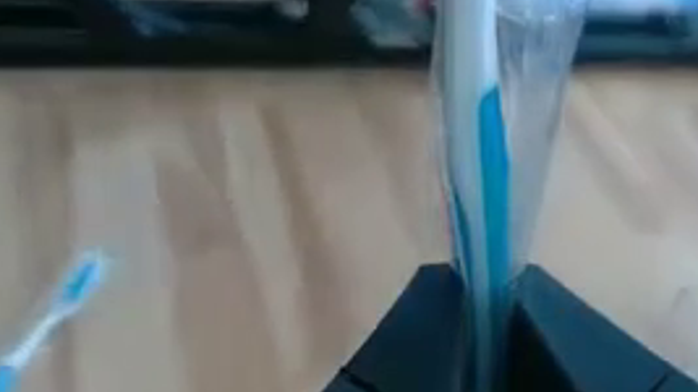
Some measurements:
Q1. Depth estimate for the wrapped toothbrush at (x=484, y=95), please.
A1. 92 mm

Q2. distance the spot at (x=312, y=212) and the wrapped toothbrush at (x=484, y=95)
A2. 398 mm

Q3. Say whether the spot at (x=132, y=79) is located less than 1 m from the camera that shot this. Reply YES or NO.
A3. YES

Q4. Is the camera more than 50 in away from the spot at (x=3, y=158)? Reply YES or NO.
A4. NO

